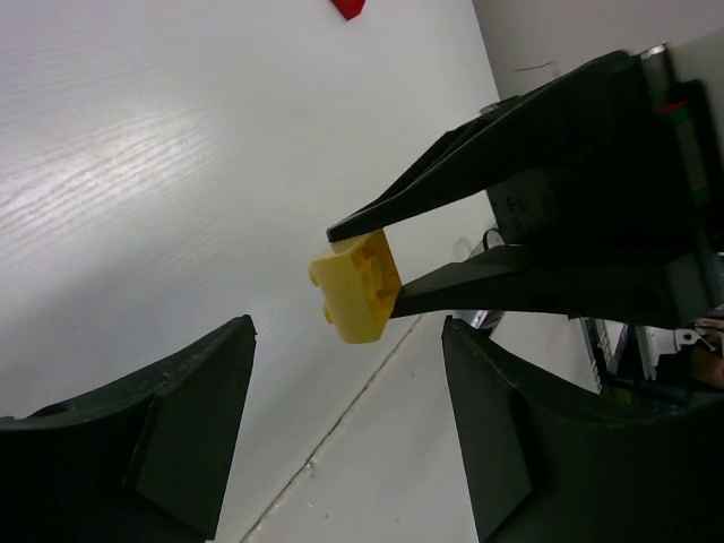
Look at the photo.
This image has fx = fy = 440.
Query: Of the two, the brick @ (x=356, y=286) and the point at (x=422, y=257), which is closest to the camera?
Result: the brick @ (x=356, y=286)
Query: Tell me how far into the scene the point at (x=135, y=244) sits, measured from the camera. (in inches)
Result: roughly 11.9 in
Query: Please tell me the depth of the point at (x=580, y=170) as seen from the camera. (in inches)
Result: roughly 5.9 in
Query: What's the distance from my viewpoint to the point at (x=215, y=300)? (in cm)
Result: roughly 34.5 cm
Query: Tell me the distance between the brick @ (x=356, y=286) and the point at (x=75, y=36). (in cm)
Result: roughly 27.4 cm
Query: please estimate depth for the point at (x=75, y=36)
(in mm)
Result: roughly 280 mm
